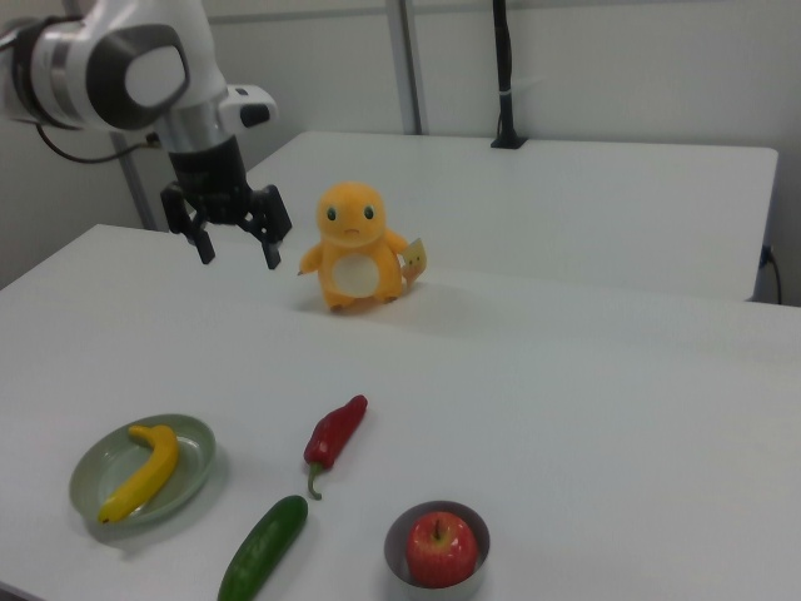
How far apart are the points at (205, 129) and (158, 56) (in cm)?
10.7
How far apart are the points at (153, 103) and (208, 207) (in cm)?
18.8
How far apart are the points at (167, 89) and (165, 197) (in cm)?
20.1
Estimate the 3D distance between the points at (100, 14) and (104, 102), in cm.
8.5
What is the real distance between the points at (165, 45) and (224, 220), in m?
0.23
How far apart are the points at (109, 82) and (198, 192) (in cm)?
18.5
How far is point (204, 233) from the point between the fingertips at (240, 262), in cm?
5.6
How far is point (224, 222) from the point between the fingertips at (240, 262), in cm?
6.6
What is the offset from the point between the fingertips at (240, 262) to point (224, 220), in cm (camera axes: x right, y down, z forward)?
-0.9, -4.6, -4.9
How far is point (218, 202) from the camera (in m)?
0.87
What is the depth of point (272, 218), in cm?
85.8
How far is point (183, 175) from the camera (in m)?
0.83
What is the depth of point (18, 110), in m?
0.72
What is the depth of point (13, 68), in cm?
70.3
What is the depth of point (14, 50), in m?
0.70
